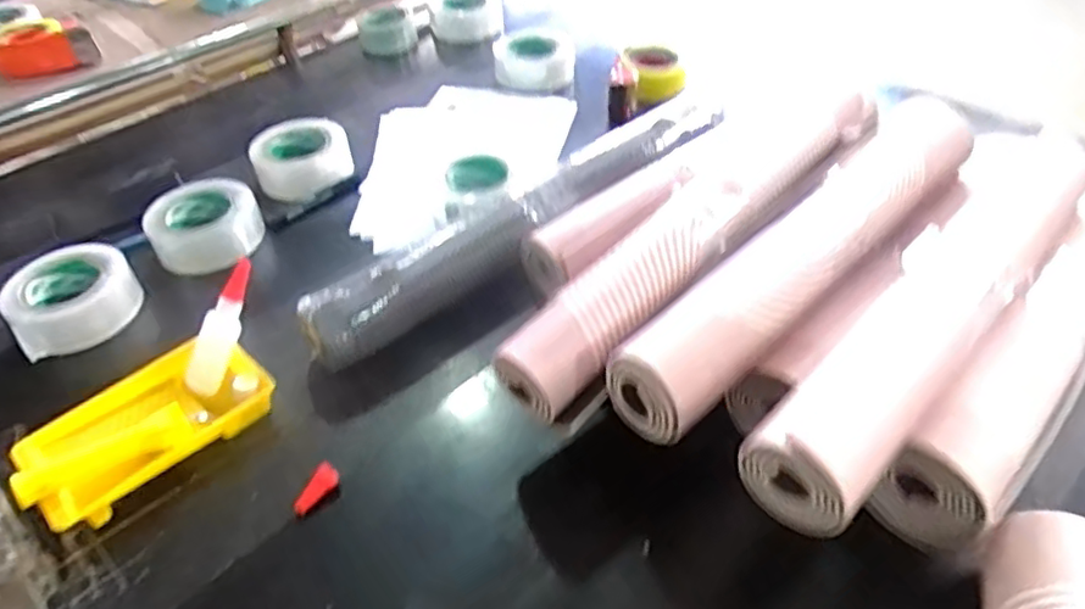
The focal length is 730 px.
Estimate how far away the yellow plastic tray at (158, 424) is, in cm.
65.8
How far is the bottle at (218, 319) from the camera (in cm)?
69.9
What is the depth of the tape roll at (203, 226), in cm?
88.3
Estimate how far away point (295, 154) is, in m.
0.947
